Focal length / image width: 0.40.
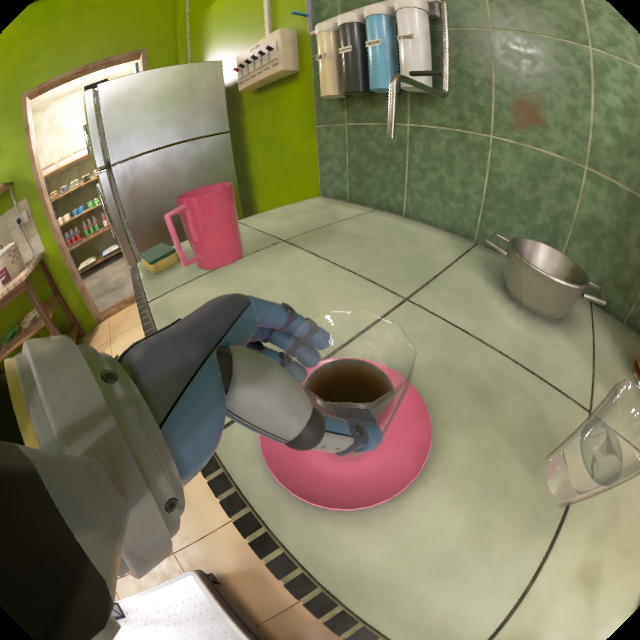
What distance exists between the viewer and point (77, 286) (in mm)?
1395

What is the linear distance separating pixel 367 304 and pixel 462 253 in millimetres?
271

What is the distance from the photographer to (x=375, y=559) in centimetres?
12.1

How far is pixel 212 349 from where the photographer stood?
0.246 feet

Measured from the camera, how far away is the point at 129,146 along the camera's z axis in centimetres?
64.1

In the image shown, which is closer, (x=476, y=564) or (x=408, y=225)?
(x=476, y=564)

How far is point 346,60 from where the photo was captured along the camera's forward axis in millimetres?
382

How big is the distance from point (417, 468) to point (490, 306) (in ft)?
0.894

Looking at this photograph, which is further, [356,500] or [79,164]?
[79,164]

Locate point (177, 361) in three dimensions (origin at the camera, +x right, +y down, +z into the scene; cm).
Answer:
(-3.8, 1.1, 6.2)

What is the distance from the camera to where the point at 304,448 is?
3.48 inches

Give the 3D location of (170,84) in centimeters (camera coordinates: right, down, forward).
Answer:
(-59.0, -93.0, 59.1)

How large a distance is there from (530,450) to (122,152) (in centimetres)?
130.5

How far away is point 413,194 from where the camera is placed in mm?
555

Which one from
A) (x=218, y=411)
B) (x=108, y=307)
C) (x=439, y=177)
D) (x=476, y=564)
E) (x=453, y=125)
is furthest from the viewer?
(x=108, y=307)

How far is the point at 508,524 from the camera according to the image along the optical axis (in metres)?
0.118

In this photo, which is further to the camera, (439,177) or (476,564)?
(439,177)

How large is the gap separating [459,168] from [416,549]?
0.620 meters

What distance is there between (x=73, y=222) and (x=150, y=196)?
3.162 meters

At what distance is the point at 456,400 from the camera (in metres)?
0.217

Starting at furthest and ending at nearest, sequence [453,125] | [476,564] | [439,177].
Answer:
[439,177] > [453,125] > [476,564]

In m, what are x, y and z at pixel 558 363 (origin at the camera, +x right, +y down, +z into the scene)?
(0.305, 0.056, 0.228)

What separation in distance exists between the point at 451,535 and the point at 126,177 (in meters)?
1.250
